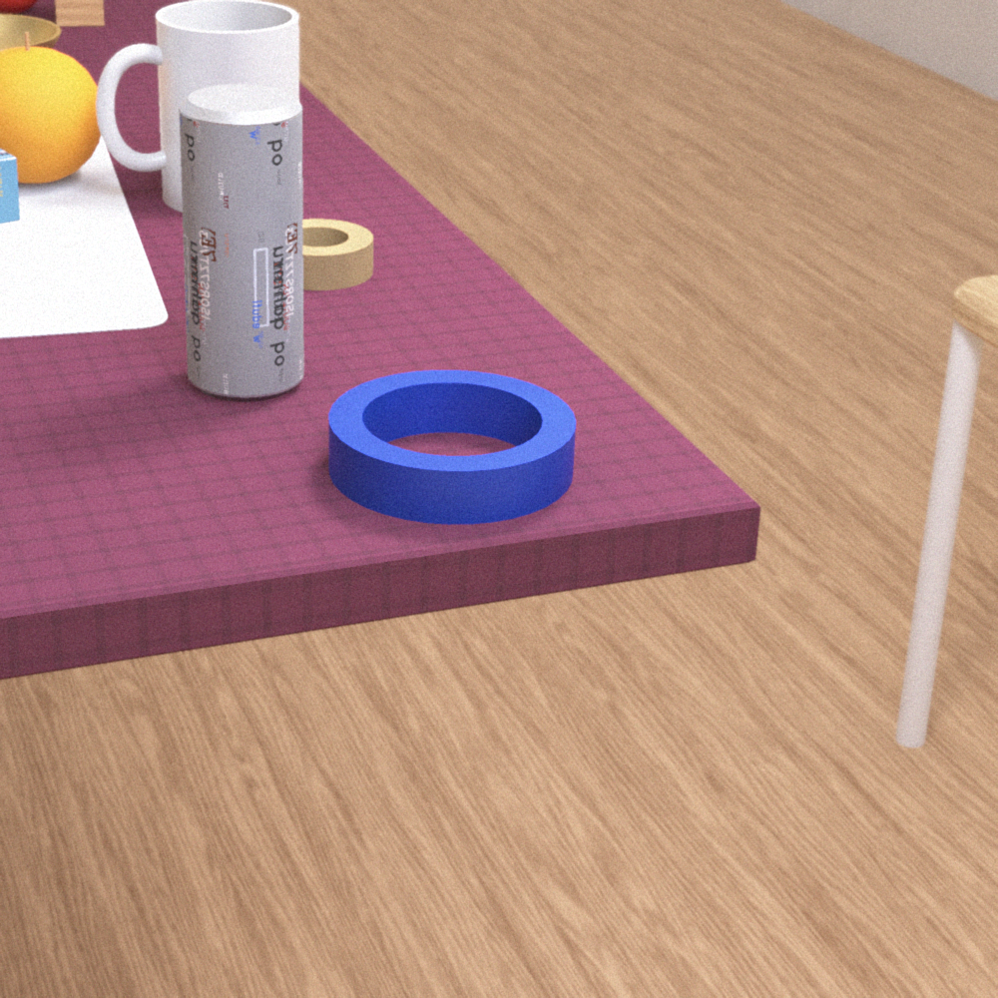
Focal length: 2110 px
estimated depth of pixel (508, 317) = 1.057 m
camera-nearest of the can at (243, 241) and pixel (239, 81) = The can at (243, 241)
distance camera to pixel (569, 658) = 2.136 m
nearer the camera, pixel (404, 2) or pixel (254, 156) = Pixel (254, 156)
